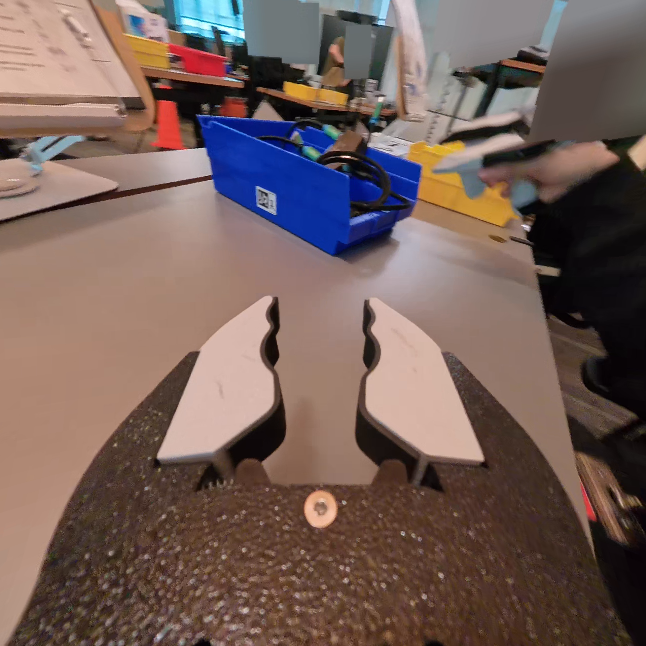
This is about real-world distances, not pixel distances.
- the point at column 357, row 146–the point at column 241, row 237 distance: 26 cm
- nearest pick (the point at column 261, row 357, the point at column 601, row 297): the point at column 261, row 357
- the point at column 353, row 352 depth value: 24 cm
